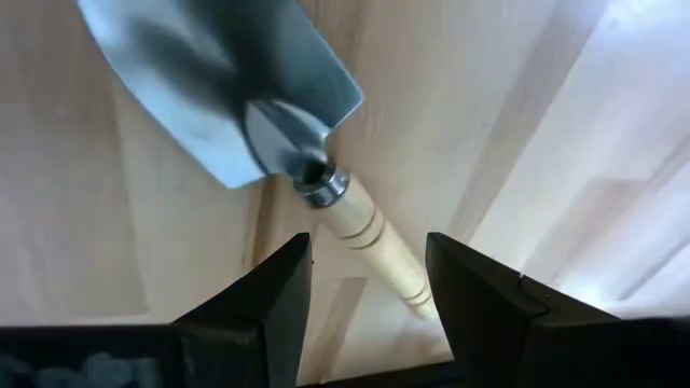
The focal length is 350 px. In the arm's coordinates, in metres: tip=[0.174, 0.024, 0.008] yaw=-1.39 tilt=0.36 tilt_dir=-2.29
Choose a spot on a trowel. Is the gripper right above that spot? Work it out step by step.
Trowel: pixel (377, 253)
Where the gripper would land: (366, 223)
Error right in the image ≈ 0.006 m
Error up in the image ≈ -0.017 m
Image right, in the arm's axes = (cos(yaw), sin(yaw)) = (cos(-1.39), sin(-1.39)) = (0.180, -0.984)
Image up, in the arm's axes = (-sin(yaw), cos(yaw)) = (0.984, 0.180)
Move = error right × image right + error up × image up = 0.006 × (0.180, -0.984) + (-0.017) × (0.984, 0.180) = (-0.016, -0.009) m
Goal = tip + move = (0.174, 0.024) + (-0.016, -0.009) = (0.158, 0.015) m
Length of the move = √((-0.016)² + (-0.009)²) = 0.018 m
Lined up (within 0.02 m)? 0.018 < 0.02, so yes
